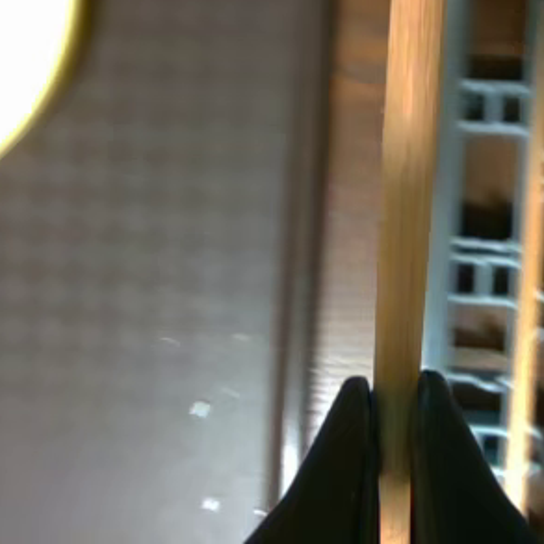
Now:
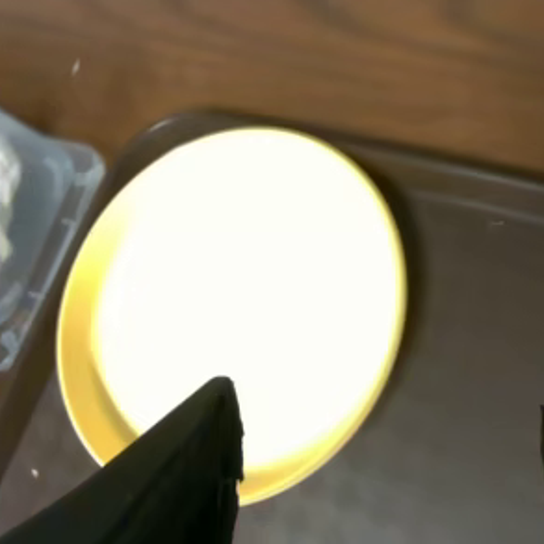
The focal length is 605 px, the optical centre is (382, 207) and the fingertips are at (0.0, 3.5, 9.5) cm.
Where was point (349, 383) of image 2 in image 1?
[20, 78]
